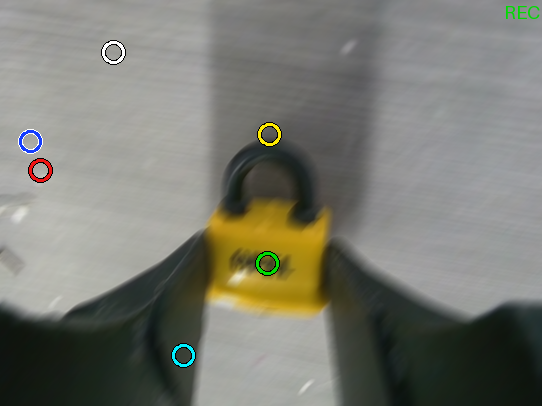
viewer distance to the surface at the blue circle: 16.1 centimetres
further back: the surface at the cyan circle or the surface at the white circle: the surface at the white circle
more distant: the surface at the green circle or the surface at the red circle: the surface at the red circle
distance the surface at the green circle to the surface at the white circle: 9.6 centimetres
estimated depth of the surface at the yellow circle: 14.2 centimetres
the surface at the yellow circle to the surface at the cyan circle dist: 8.6 centimetres
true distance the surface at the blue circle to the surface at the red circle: 1.4 centimetres
